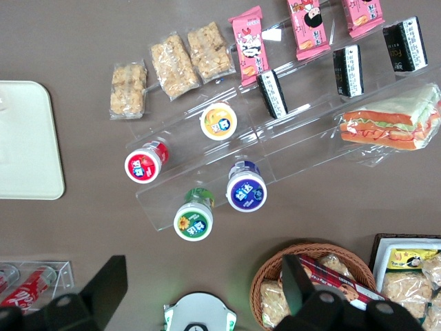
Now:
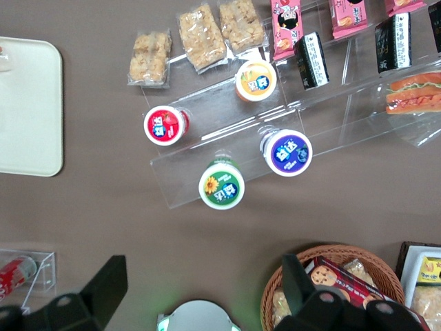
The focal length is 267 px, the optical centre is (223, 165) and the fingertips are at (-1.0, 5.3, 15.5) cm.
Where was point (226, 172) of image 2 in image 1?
[194, 212]
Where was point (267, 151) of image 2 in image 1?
[227, 192]
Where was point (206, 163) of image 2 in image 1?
[183, 192]
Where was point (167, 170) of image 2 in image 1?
[150, 200]
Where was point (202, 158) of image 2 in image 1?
[179, 188]
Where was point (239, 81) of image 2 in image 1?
[203, 125]
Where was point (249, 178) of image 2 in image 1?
[222, 203]
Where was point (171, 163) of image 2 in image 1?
[154, 194]
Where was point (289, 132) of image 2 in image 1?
[245, 176]
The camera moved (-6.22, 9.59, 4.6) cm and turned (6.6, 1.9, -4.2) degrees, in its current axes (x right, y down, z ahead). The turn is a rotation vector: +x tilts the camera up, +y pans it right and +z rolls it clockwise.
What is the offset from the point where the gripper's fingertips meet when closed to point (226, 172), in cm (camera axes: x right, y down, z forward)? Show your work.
Same point in image 1: (194, 212)
Lens distortion: small
Corrected for the turn = (194, 212) rotated by (-6.6, -1.9, 4.2) degrees = (179, 242)
Parallax in y = 242 − 172 = 70 px
Pixels from centre = 242 − 165 = 77 px
Depth = (focal length × move down − pixels from centre × move ahead) / parallax = (267 × 9.59 − 77 × 4.6) / 70 = (2560.53 − 354.2) / 70 = 2206.33 / 70 = 31.5 cm
Right of the camera = (x − centre x) × depth / focal length = (226 − 223) × 31.5 / 267 = 0.4 cm
Down from the camera = (y − centre y) × depth / focal length = (172 − 165) × 31.5 / 267 = 0.8 cm
From the fingertips = (right, down, depth) − fingertips = (0.4, 0.8, 31.5) − (-1.0, 5.3, 15.5) = (1.4, -4.5, 16.0) cm
Between the fingers? no
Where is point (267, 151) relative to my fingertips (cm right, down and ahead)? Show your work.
Same point in image 1: (227, 192)
Lens distortion: small
Corrected for the turn = (227, 192) rotated by (-6.6, -1.9, 4.2) degrees = (215, 223)
Parallax in y = 223 − 151 = 72 px
Pixels from centre = 223 − 165 = 58 px
Depth = (focal length × move down − pixels from centre × move ahead) / parallax = (267 × 9.59 − 58 × 4.6) / 72 = (2560.53 − 266.8) / 72 = 2293.73 / 72 = 31.9 cm
Right of the camera = (x − centre x) × depth / focal length = (267 − 223) × 31.9 / 267 = 5.3 cm
Down from the camera = (y − centre y) × depth / focal length = (151 − 165) × 31.9 / 267 = -1.7 cm
From the fingertips = (right, down, depth) − fingertips = (5.3, -1.7, 31.9) − (-1.0, 5.3, 15.5) = (6.3, -7.0, 16.4) cm
Between the fingers? no
